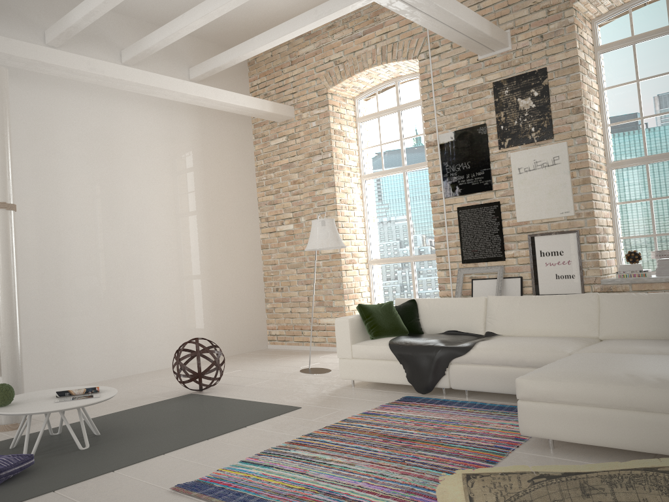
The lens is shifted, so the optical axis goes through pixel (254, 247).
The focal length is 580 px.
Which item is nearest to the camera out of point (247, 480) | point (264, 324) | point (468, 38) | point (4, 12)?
point (247, 480)

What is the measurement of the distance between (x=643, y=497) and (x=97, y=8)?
616cm

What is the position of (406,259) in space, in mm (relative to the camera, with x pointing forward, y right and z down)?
(8214, 2150, 167)

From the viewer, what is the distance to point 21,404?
412 cm

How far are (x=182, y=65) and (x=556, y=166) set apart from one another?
5171mm

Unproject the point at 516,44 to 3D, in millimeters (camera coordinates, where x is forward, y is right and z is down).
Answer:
(6487, 2920, -2262)

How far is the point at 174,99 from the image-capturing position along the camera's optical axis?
7507mm

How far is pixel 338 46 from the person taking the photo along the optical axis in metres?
8.21

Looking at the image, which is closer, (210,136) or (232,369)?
(232,369)

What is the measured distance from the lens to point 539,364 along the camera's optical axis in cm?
435

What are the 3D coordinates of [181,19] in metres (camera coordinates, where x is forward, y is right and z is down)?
(6.83, -0.85, -2.68)

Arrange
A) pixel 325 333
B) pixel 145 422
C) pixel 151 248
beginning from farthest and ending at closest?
pixel 325 333, pixel 151 248, pixel 145 422

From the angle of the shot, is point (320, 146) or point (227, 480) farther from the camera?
point (320, 146)

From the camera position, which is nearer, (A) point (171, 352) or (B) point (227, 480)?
(B) point (227, 480)

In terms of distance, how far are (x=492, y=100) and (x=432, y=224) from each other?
1.91 metres

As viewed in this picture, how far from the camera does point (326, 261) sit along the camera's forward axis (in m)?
8.40

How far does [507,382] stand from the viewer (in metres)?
4.51

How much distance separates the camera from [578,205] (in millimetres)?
6066

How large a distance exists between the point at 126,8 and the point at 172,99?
54.9 inches

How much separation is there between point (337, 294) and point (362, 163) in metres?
2.04

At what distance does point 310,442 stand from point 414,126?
556 cm

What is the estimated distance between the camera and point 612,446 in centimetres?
309

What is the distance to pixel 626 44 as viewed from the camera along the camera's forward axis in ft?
20.7
